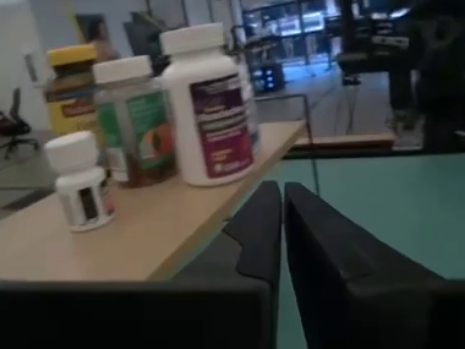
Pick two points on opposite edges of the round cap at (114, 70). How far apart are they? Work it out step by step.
True size ≈ 5.1 cm
Opposite edges: (93, 74), (150, 65)
Apparent size = √((150 − 93)² + (74 − 65)²) = 58 px
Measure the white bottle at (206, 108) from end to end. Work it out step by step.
True size ≈ 12.7 cm
Opposite edges: (190, 27), (221, 184)
Apparent size = √((221 − 190)² + (184 − 27)²) = 160 px
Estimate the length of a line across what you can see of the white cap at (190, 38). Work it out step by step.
True size ≈ 5.0 cm
Opposite edges: (162, 44), (223, 33)
Apparent size = √((223 − 162)² + (44 − 33)²) = 62 px
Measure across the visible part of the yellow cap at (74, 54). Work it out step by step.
True size ≈ 4.5 cm
Opposite edges: (48, 58), (95, 51)
Apparent size = √((95 − 48)² + (58 − 51)²) = 48 px
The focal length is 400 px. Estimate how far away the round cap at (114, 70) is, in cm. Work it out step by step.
Depth = focal length × true size / apparent size = 400 × 5.1 / 58 = 35.2 cm
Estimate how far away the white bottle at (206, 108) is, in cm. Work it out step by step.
Depth = focal length × true size / apparent size = 400 × 12.7 / 160 = 31.8 cm
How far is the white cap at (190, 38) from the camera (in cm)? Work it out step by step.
Depth = focal length × true size / apparent size = 400 × 5.0 / 62 = 32.3 cm
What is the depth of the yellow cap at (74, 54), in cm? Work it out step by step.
Depth = focal length × true size / apparent size = 400 × 4.5 / 48 = 37.5 cm
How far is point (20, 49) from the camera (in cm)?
465.8
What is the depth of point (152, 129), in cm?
35.7
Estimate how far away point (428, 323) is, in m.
0.04
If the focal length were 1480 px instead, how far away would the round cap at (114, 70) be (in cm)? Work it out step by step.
Depth = focal length × true size / apparent size = 1480 × 5.1 / 58 = 130.1 cm
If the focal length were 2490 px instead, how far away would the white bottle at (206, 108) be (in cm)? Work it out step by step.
Depth = focal length × true size / apparent size = 2490 × 12.7 / 160 = 197.6 cm
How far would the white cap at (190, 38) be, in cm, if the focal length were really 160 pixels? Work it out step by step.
Depth = focal length × true size / apparent size = 160 × 5.0 / 62 = 12.9 cm
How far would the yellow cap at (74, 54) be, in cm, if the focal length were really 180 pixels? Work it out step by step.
Depth = focal length × true size / apparent size = 180 × 4.5 / 48 = 16.9 cm
